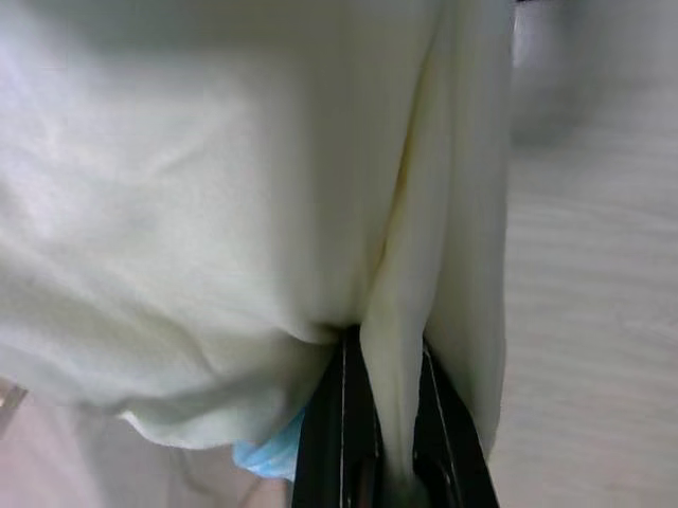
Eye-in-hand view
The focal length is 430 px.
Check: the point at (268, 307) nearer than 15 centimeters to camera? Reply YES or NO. YES.
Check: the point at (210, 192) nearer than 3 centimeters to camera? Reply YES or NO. NO.
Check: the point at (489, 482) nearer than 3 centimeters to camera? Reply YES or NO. NO.
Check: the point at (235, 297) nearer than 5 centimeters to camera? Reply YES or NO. NO.
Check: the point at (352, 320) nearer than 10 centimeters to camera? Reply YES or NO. YES.
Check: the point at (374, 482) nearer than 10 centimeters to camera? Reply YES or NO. YES.
